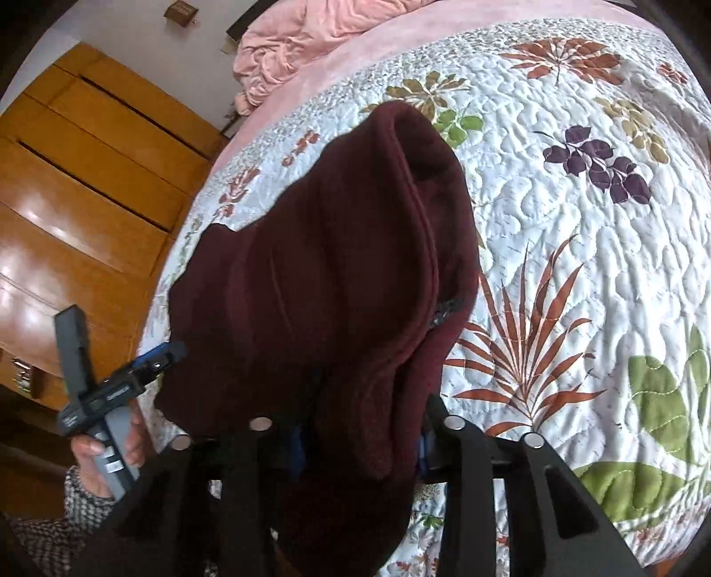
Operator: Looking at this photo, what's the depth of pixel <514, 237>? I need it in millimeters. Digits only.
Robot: 141
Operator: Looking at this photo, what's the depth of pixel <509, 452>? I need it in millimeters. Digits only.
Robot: 68
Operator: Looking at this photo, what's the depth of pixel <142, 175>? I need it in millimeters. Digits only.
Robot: 1383
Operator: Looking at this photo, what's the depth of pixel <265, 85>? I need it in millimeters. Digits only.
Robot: 927
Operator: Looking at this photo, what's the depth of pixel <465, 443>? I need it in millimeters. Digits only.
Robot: 66
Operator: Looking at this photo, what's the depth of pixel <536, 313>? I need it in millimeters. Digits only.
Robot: 121
